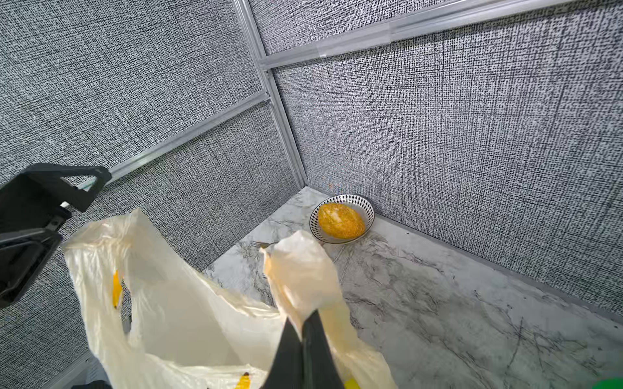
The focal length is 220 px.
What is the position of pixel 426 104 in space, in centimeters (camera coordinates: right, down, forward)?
(24.3, -15.6, 43.0)

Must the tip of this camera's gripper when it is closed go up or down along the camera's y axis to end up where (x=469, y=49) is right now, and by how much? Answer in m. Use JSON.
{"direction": "up", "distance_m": 0.254}

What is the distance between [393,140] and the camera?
533 millimetres

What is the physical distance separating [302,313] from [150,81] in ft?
2.419

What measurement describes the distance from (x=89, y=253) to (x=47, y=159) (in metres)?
0.552

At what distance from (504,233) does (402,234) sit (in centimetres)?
23.2

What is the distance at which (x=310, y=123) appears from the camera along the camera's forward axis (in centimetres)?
75.2

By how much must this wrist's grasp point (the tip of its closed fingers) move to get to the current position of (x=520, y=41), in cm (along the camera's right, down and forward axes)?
(29.1, -23.4, 19.6)

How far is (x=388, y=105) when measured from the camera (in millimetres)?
498

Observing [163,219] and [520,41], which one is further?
[163,219]

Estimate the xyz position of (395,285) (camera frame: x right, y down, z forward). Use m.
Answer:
(0.221, 0.218, 0.527)

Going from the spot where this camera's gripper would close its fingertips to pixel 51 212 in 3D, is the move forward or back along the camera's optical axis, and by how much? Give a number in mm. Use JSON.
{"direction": "forward", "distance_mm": 163}

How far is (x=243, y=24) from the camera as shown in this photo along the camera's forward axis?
69.1 cm

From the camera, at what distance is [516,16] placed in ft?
0.929

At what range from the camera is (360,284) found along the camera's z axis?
1.824 feet

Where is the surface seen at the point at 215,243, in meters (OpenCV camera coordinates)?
(-0.334, 0.193, 0.828)

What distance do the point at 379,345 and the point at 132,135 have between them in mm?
784

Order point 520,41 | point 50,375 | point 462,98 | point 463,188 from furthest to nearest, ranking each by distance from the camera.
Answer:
point 50,375, point 463,188, point 462,98, point 520,41

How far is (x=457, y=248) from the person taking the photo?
1.785 ft

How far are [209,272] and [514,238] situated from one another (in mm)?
829

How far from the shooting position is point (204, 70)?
66.7 centimetres

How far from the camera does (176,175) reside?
27.39 inches

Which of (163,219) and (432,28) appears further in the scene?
(163,219)

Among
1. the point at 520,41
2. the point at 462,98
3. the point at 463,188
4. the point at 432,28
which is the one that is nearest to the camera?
the point at 520,41

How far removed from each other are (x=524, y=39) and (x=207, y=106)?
730 mm

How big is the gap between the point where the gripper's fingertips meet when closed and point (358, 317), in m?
0.476

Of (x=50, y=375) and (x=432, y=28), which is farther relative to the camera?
(x=50, y=375)
